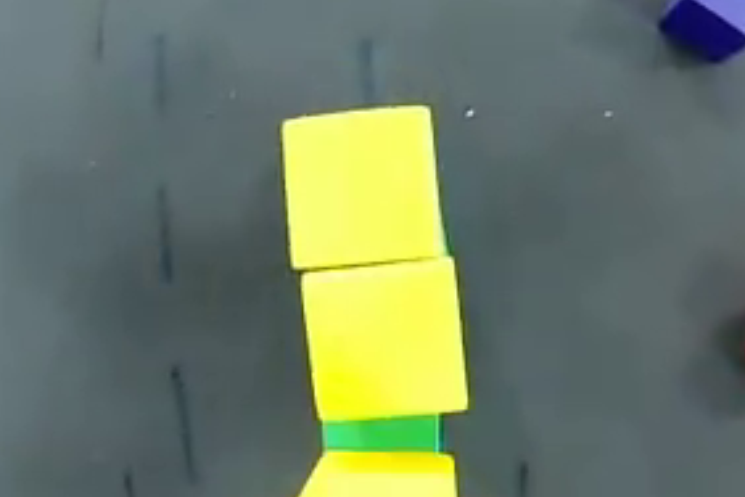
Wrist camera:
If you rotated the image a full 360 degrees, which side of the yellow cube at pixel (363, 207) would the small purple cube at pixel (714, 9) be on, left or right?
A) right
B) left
A) right

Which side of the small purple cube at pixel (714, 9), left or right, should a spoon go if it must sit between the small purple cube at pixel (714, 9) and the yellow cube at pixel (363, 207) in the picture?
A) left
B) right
A) left

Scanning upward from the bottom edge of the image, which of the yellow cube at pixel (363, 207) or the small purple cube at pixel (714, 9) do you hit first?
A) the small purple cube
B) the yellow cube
B) the yellow cube

